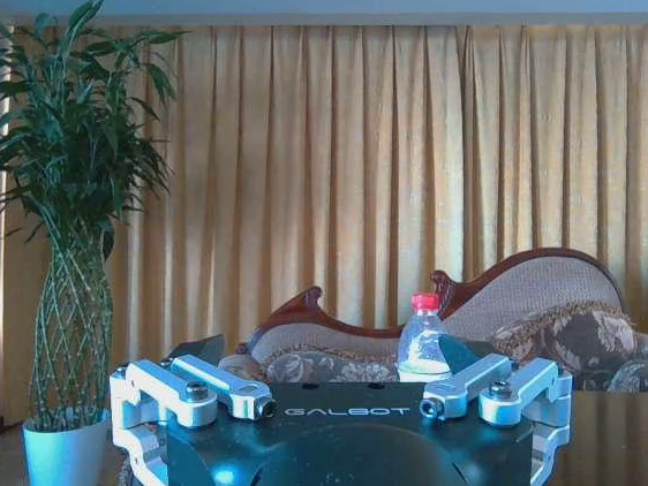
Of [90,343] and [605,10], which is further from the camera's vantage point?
[605,10]

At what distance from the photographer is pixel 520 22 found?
256.5 cm

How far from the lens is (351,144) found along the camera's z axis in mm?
2595

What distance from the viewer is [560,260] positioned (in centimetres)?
203.2

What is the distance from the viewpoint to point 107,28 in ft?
8.236

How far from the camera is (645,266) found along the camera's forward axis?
8.577 ft

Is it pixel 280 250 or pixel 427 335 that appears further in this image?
pixel 280 250

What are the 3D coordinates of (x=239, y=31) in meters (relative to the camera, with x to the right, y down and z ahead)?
(-0.493, -1.231, 2.603)

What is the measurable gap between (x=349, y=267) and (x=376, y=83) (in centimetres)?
106.8

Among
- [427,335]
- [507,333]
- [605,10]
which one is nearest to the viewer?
[427,335]

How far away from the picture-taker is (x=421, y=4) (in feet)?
7.501

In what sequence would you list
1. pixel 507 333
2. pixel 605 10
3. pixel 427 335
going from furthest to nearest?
1. pixel 605 10
2. pixel 507 333
3. pixel 427 335

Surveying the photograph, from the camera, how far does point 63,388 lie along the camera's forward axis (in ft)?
6.232

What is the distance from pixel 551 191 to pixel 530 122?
41.6 cm

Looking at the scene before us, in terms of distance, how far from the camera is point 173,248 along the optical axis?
258.1 centimetres

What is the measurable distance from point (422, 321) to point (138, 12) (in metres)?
2.462

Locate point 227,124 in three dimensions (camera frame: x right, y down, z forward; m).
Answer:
(-0.557, -0.683, 2.599)

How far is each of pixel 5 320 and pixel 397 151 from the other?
244.1cm

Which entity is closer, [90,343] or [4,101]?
[90,343]

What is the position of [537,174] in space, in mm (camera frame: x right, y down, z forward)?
(1225, -394, 2629)

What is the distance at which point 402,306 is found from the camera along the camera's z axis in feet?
8.395

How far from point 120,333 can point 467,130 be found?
7.540ft

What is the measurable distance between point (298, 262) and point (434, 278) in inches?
32.88
